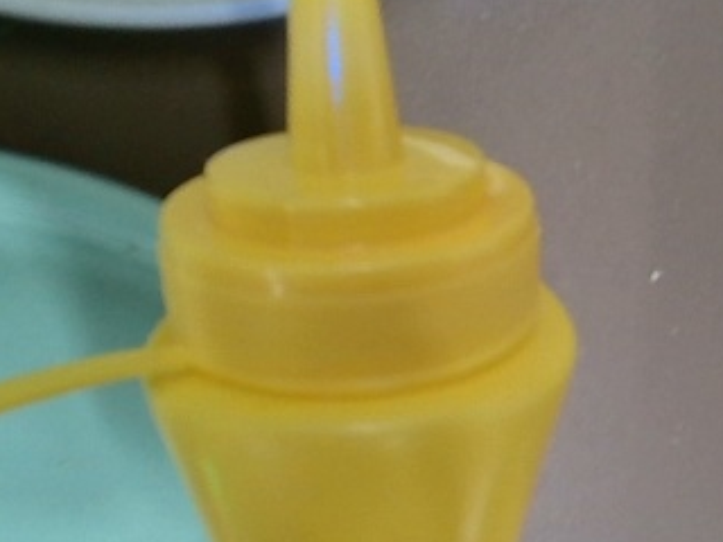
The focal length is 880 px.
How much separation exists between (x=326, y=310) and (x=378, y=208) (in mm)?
19

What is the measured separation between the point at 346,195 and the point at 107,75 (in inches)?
2.54

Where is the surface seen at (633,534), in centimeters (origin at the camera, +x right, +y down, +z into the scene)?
(8.2, 7.9, 25.0)

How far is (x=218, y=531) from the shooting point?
0.12m

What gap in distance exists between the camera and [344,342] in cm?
11.7

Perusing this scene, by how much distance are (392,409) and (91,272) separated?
0.291ft

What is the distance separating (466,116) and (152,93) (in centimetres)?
6.1

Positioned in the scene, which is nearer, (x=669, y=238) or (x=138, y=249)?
(x=138, y=249)

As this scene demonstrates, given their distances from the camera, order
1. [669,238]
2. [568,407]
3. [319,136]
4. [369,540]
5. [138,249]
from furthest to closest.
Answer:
1. [568,407]
2. [669,238]
3. [138,249]
4. [319,136]
5. [369,540]

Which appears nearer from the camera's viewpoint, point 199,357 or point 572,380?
point 199,357

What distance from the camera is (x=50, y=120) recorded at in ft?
0.57

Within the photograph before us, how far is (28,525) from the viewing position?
21.0cm

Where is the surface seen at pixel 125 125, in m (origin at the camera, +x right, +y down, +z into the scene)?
(-0.043, -0.027, 0.174)

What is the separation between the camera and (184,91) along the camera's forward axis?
173 millimetres

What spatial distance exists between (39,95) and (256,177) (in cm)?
5.9

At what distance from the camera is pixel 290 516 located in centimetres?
11.1

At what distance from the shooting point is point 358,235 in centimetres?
12.6

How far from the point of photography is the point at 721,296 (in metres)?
0.21

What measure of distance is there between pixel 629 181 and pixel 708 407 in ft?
0.25

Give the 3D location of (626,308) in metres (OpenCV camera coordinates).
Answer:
(0.065, 0.009, 0.210)

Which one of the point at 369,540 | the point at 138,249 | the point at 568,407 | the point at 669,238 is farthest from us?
the point at 568,407

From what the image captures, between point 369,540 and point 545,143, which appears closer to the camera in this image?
point 369,540

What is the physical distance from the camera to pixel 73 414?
0.20 m
